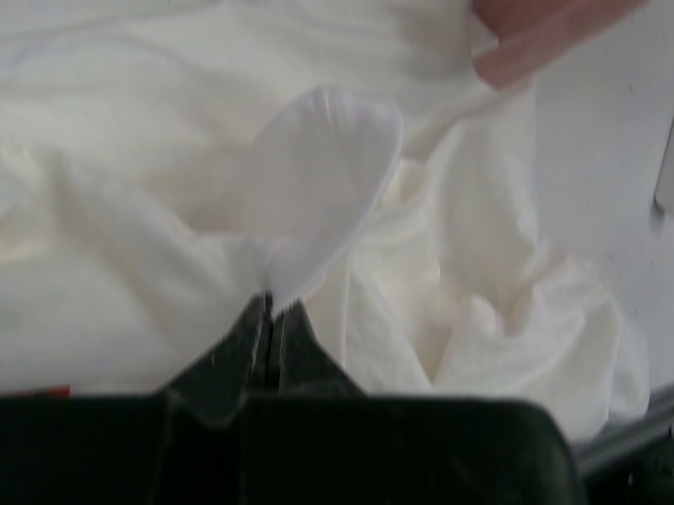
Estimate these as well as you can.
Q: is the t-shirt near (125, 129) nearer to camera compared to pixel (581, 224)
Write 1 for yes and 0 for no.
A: 1
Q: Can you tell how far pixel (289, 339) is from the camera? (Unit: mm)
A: 108
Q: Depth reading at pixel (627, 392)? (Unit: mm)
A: 361
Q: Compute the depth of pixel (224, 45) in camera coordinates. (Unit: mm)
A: 256
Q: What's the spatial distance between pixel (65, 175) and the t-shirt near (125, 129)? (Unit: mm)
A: 37
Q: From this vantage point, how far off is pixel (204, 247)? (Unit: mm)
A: 204
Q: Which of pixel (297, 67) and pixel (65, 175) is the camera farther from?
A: pixel (297, 67)
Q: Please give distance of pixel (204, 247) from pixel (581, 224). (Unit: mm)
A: 368
